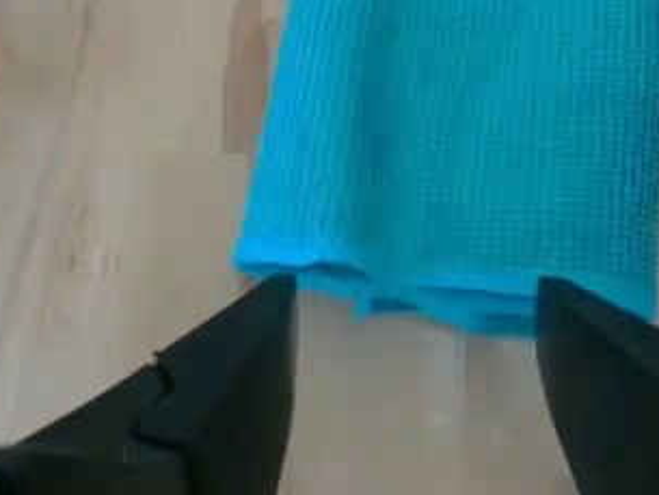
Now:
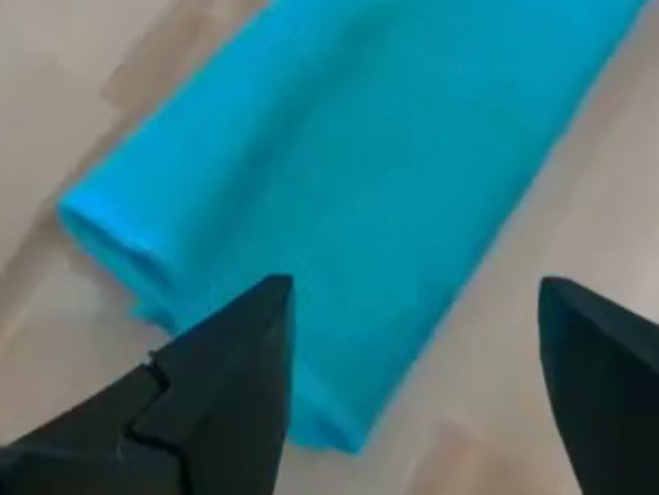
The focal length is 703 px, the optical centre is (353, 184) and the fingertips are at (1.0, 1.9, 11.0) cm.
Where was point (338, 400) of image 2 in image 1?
[599, 279]
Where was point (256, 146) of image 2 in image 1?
[365, 100]
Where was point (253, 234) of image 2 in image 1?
[405, 185]
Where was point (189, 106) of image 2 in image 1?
[287, 108]
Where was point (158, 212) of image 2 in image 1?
[309, 219]
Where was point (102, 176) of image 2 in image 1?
[252, 216]
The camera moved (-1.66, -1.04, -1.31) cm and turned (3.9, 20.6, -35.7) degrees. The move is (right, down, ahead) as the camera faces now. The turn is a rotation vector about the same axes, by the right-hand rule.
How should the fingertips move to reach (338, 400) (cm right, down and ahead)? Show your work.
Same point in image 1: (599, 279)
Lens distortion: small
Without the rotation = (599, 279) rotated by (-3.9, -20.6, 35.7) degrees = (242, 369)
Parallax in x = 242 − 338 = -96 px
Pixels from centre = 242 − 353 = -111 px
Depth = (focal length × move right − pixels from centre × move ahead) ÷ parallax = (703 × (-1.66) − (-111) × (-1.31)) ÷ (-96) = (-1166.98 − 145.41) ÷ (-96) = -1312.39 ÷ (-96) = 13.7 cm
Right of the camera = (x − centre x) × depth ÷ focal length = (338 − 353) × 13.7 ÷ 703 = -0.3 cm
Down from the camera = (y − centre y) × depth ÷ focal length = (400 − 184) × 13.7 ÷ 703 = 4.2 cm
Offset = (right, down, depth) − fingertips = (-0.3, 4.2, 13.7) − (1.0, 1.9, 11.0) = (-1.3, 2.3, 2.7) cm
Between the fingers? no
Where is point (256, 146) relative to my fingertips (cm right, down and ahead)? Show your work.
Same point in image 1: (365, 100)
Lens distortion: small
Without the rotation = (365, 100) rotated by (-3.9, -20.6, 35.7) degrees = (156, 87)
Parallax in x = 156 − 256 = -100 px
Pixels from centre = 156 − 353 = -197 px
Depth = (focal length × move right − pixels from centre × move ahead) ÷ parallax = (703 × (-1.66) − (-197) × (-1.31)) ÷ (-100) = (-1166.98 − 258.07) ÷ (-100) = -1425.05 ÷ (-100) = 14.3 cm
Right of the camera = (x − centre x) × depth ÷ focal length = (256 − 353) × 14.3 ÷ 703 = -2.0 cm
Down from the camera = (y − centre y) × depth ÷ focal length = (146 − 184) × 14.3 ÷ 703 = -0.8 cm
Offset = (right, down, depth) − fingertips = (-2.0, -0.8, 14.3) − (1.0, 1.9, 11.0) = (-3.0, -2.7, 3.3) cm
Between the fingers? no
